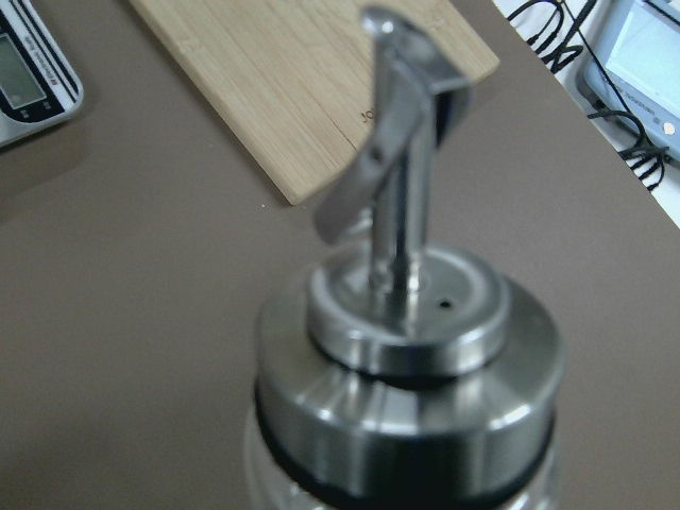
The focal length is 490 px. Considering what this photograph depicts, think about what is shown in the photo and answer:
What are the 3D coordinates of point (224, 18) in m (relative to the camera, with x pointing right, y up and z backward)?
(-0.090, 0.182, -0.380)

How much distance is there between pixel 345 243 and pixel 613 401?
0.806 ft

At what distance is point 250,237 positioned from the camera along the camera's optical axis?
0.352 m

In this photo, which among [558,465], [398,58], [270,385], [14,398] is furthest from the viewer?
[558,465]

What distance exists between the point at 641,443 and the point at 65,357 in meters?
0.420

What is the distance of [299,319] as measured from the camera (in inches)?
7.91

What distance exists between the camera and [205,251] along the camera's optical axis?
1.117 ft

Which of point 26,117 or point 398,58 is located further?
point 26,117

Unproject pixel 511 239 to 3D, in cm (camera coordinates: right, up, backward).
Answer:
(14.1, 1.2, -40.8)

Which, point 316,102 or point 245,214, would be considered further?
point 316,102

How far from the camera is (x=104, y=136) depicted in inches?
13.64

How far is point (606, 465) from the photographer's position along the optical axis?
369 mm

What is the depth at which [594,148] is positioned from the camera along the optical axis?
461 millimetres

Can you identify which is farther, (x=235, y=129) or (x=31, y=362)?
(x=235, y=129)

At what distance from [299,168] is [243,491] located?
219mm

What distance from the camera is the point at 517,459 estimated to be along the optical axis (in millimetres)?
180

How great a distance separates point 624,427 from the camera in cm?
38.2

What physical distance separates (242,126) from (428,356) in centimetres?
25.1

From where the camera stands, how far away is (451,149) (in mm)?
419

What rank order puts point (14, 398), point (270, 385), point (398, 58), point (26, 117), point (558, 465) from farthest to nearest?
point (558, 465) > point (26, 117) > point (14, 398) > point (270, 385) > point (398, 58)

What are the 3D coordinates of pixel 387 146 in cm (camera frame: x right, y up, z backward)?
(1.5, 3.6, -16.5)

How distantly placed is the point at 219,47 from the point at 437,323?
295mm

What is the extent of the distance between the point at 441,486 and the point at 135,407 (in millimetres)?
209
